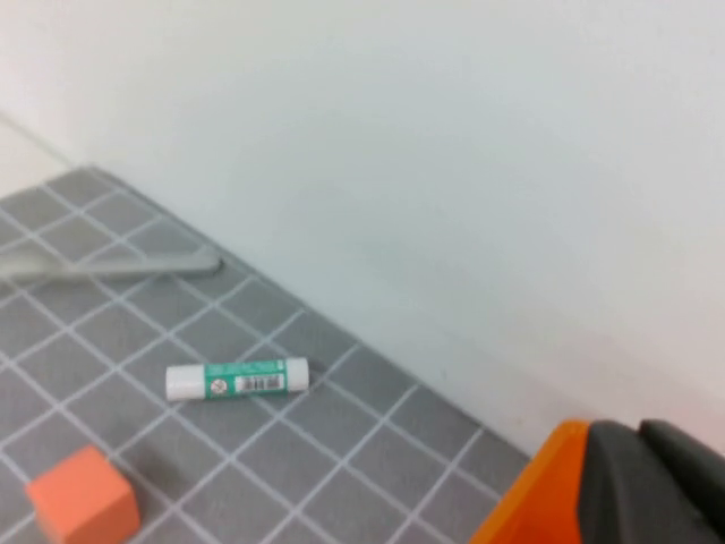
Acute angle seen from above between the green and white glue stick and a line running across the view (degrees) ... 10
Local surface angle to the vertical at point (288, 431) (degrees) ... 90
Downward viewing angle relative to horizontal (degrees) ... 41
